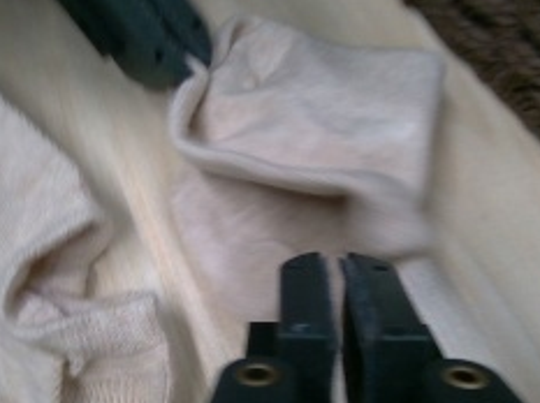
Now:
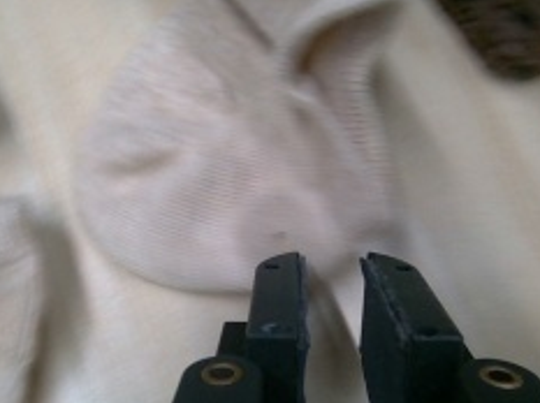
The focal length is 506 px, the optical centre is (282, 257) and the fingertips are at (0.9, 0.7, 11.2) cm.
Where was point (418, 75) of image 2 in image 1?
[484, 158]
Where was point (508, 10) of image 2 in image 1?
out of view
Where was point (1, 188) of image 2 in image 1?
[128, 281]
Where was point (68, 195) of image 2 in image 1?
[186, 286]
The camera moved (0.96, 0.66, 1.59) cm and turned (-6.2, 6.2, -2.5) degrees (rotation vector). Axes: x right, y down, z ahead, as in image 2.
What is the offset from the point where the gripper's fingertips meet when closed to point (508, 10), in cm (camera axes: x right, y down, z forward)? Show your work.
Same point in image 1: out of view, so can't triangulate
Estimated depth ≈ 12.6 cm
Right of the camera = (x - centre x) · depth / focal length = (508 - 282) · 12.6 / 506 = 5.6 cm
Down from the camera = (y - centre y) · depth / focal length = (10 - 257) · 12.6 / 506 = -6.2 cm
Offset = (right, down, depth) - fingertips = (5.6, -6.2, 12.6) - (0.9, 0.7, 11.2) = (4.7, -6.9, 1.4) cm
Between the fingers? no
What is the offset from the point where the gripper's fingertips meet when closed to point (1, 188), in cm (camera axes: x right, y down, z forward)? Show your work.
Same point in image 1: (128, 281)
Lens distortion: small
With the camera's turn undone = (128, 281) rotated by (6.2, -6.2, 2.5) degrees = (66, 218)
Parallax in x = 66 - 1 = 65 px
Pixels from centre = 66 - 282 = -216 px
Depth = (focal length · move right - pixels from centre · move ahead) / parallax = (506 · 0.96 - (-216) · 1.59) / 65 = (485.76 - (-343.44)) / 65 = 829.2 / 65 = 12.8 cm
Right of the camera = (x - centre x) · depth / focal length = (1 - 282) · 12.8 / 506 = -7.1 cm
Down from the camera = (y - centre y) · depth / focal length = (188 - 257) · 12.8 / 506 = -1.7 cm
Offset = (right, down, depth) - fingertips = (-7.1, -1.7, 12.8) - (0.9, 0.7, 11.2) = (-8.0, -2.4, 1.6) cm
Between the fingers? no
